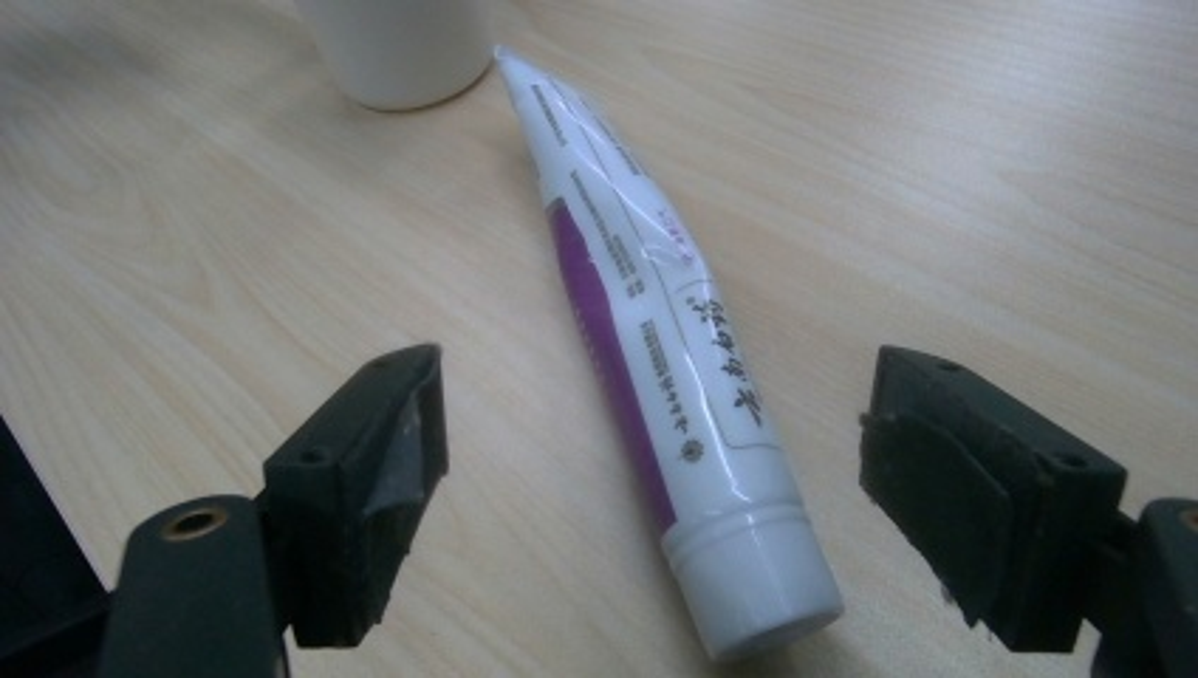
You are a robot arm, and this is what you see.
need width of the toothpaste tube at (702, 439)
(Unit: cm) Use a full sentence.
The real width of the toothpaste tube at (702, 439) is roughly 3.3 centimeters.
